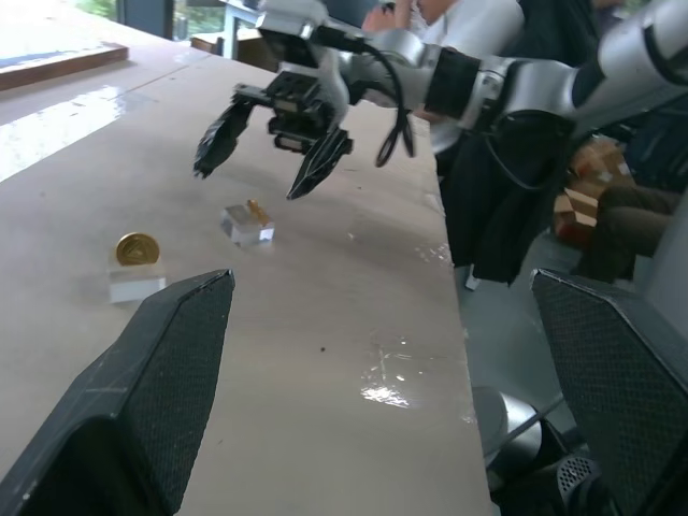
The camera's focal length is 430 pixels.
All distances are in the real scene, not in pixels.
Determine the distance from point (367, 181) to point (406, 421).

290 mm.

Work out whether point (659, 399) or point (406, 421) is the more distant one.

Point (406, 421).

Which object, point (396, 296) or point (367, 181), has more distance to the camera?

Point (367, 181).

